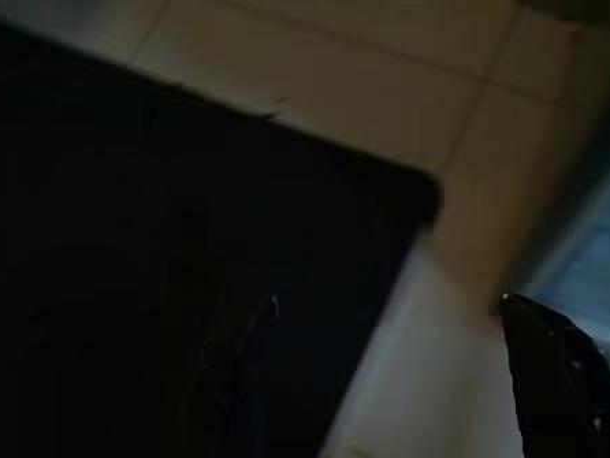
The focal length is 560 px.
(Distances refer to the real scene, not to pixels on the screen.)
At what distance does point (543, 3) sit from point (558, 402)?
93.6 centimetres

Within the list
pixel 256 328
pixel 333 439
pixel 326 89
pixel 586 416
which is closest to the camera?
pixel 586 416

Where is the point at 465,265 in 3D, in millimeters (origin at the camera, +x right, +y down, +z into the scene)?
(223, 51, 752)

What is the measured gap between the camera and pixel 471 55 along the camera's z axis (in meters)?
0.88

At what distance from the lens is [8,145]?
3.237 feet

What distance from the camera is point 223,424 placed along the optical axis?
0.243 feet

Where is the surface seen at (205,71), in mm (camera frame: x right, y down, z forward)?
(-163, -261, 963)

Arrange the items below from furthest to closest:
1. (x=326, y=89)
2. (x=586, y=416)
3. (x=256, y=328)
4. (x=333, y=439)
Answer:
(x=326, y=89) → (x=333, y=439) → (x=256, y=328) → (x=586, y=416)

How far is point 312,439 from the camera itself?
703mm

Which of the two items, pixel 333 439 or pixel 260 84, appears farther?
pixel 260 84

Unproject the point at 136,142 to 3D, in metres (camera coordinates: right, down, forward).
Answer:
(-0.270, -0.138, 0.937)

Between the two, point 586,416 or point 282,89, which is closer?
point 586,416

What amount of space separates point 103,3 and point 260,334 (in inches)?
44.19

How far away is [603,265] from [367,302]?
13.45 inches

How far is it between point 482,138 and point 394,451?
1.543ft

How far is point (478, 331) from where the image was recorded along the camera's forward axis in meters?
0.71

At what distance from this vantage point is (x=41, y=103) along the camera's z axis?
1.01 m

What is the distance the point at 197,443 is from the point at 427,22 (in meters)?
0.95

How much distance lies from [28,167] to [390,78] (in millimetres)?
609

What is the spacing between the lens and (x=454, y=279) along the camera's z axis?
29.44 inches

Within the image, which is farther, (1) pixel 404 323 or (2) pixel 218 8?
(2) pixel 218 8

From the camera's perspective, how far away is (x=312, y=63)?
92.9 centimetres

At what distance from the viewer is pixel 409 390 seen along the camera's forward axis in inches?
27.64
